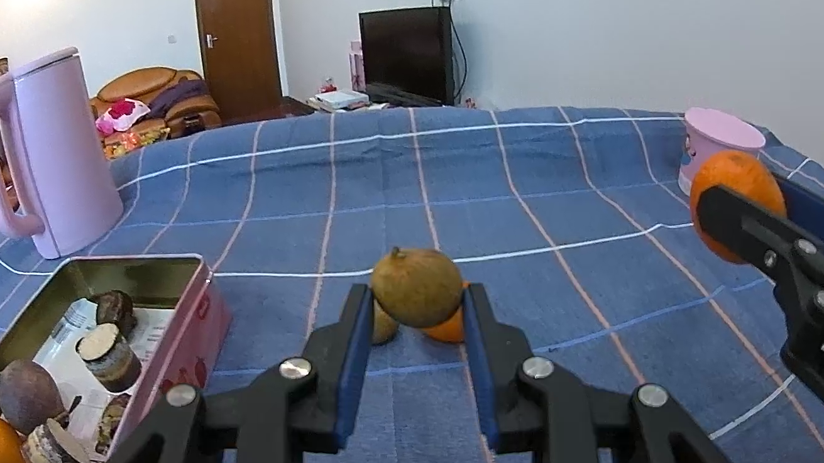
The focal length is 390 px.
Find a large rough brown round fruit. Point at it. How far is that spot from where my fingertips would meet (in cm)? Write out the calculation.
Where the fingertips would meet: pixel (416, 298), depth: about 13.1 cm
Large rough brown round fruit: pixel (415, 283), depth: about 11.2 cm
Ahead = object depth - fingertip depth = 11.2 - 13.1 = -1.9 cm
Right of the fingertips: about 0.0 cm
Down from the fingertips: about -1.0 cm
Straight-line distance = sqrt(ahead^2 + right^2 + down^2) = sqrt((-1.9)^2 + 0.0^2 + (-1.0)^2) = 2.1 cm
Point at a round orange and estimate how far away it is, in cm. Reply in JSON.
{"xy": [736, 169], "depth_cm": 10.3}
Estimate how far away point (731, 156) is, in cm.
10.8
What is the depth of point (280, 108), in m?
4.074
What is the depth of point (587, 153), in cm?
39.1
